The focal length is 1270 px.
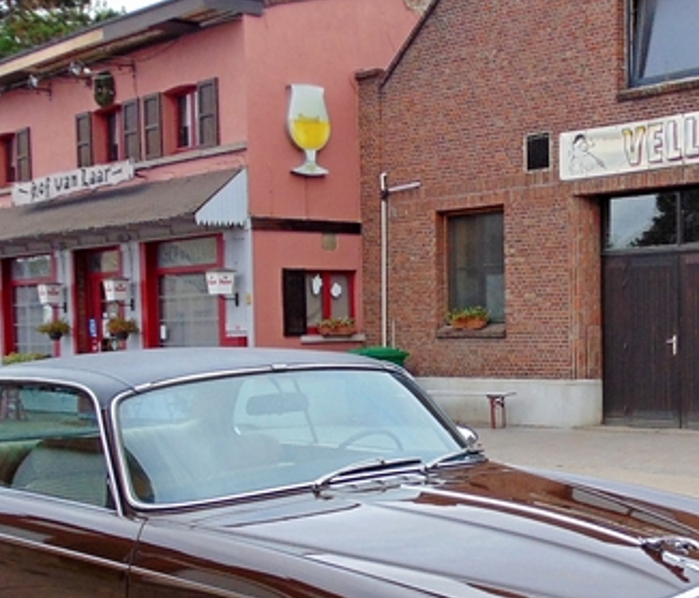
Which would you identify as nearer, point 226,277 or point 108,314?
point 226,277

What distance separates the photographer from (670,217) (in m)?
17.1

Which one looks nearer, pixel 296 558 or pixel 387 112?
pixel 296 558

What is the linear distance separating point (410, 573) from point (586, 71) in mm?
15080

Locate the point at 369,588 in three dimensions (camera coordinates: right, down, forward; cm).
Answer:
(5, 77, 335)

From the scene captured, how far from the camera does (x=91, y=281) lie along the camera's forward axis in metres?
26.3

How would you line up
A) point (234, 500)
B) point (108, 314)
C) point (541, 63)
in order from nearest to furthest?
1. point (234, 500)
2. point (541, 63)
3. point (108, 314)

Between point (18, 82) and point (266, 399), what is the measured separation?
80.8ft

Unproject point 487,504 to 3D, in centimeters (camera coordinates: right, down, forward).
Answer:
(46, 68, 416)

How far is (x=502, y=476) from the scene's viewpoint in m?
4.73

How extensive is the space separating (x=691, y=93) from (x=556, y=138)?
2.22 meters

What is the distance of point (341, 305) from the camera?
885 inches

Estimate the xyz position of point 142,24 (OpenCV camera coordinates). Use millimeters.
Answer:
(-3640, -4817, 22882)

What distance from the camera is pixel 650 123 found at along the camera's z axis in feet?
55.1

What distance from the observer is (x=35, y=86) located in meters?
27.2

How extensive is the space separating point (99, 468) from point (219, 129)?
59.9 ft

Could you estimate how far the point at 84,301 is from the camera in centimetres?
2636

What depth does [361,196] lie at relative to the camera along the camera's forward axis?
21838mm

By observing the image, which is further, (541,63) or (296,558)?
(541,63)

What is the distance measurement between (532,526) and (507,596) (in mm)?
632

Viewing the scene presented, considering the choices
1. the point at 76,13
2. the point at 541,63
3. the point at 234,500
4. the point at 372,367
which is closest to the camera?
the point at 234,500

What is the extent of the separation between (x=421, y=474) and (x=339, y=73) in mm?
18496

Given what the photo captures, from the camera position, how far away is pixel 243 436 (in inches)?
178
